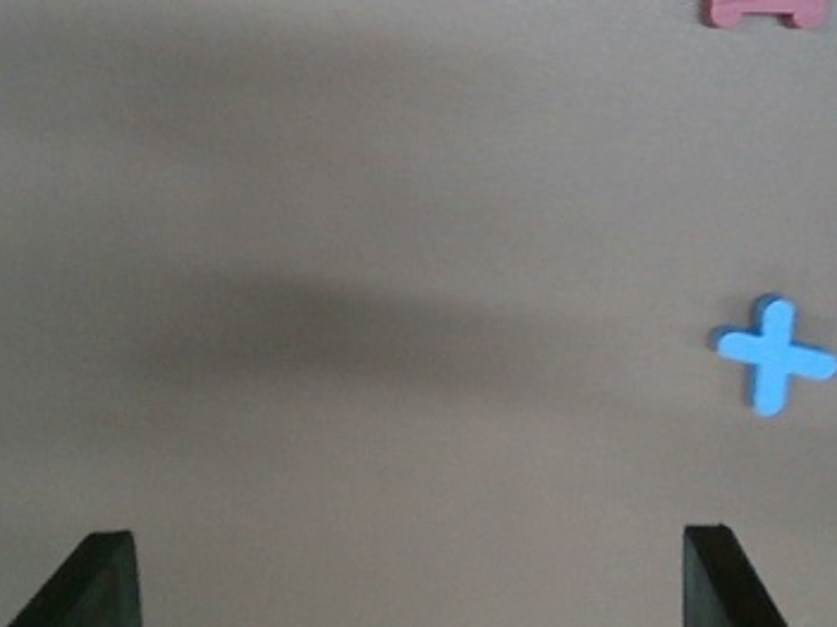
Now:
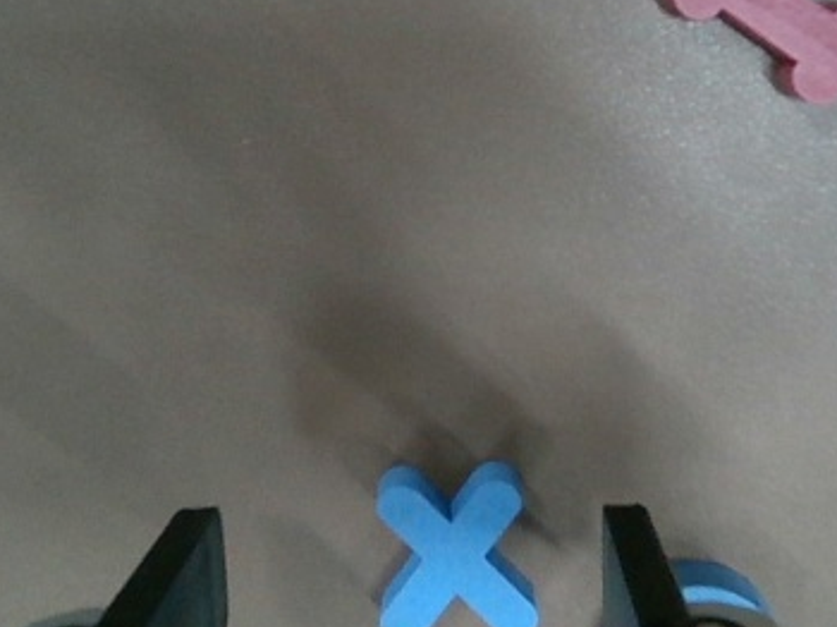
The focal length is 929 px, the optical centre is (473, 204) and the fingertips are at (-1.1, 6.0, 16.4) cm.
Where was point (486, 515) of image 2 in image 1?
[778, 324]
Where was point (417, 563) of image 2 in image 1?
[757, 368]
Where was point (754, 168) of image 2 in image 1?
[803, 72]
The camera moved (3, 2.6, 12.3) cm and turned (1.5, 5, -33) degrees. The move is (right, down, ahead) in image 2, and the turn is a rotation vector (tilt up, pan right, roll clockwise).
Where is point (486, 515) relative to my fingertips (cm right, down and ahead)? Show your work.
Same point in image 1: (778, 324)
Lens distortion: small
With the camera's turn undone = (778, 324) rotated by (-1.5, -5, 33) degrees = (578, 467)
Parallax in x = 578 − 486 = 92 px
Pixels from centre = 578 − 473 = 105 px
Depth = (focal length × move right − pixels from centre × move ahead) ÷ parallax = (929 × 3 − 105 × 12.3) ÷ 92 = (2787 − 1291.5) ÷ 92 = 1495.5 ÷ 92 = 16.3 cm
Right of the camera = (x − centre x) × depth ÷ focal length = (486 − 473) × 16.3 ÷ 929 = 0.2 cm
Down from the camera = (y − centre y) × depth ÷ focal length = (515 − 204) × 16.3 ÷ 929 = 5.5 cm
From the fingertips = (right, down, depth) − fingertips = (0.2, 5.5, 16.3) − (-1.1, 6.0, 16.4) = (1.3, -0.5, -0.1) cm
Would closing now pinch that exact spot? yes
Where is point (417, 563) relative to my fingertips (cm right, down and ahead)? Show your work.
Same point in image 1: (757, 368)
Lens distortion: small
With the camera's turn undone = (757, 368) rotated by (-1.5, -5, 33) degrees = (537, 494)
Parallax in x = 537 − 417 = 120 px
Pixels from centre = 537 − 473 = 64 px
Depth = (focal length × move right − pixels from centre × move ahead) ÷ parallax = (929 × 3 − 64 × 12.3) ÷ 120 = (2787 − 787.2) ÷ 120 = 1999.8 ÷ 120 = 16.7 cm
Right of the camera = (x − centre x) × depth ÷ focal length = (417 − 473) × 16.7 ÷ 929 = -1.0 cm
Down from the camera = (y − centre y) × depth ÷ focal length = (563 − 204) × 16.7 ÷ 929 = 6.5 cm
From the fingertips = (right, down, depth) − fingertips = (-1.0, 6.5, 16.7) − (-1.1, 6.0, 16.4) = (0.1, 0.5, 0.3) cm
Would closing now pinch that exact spot? yes
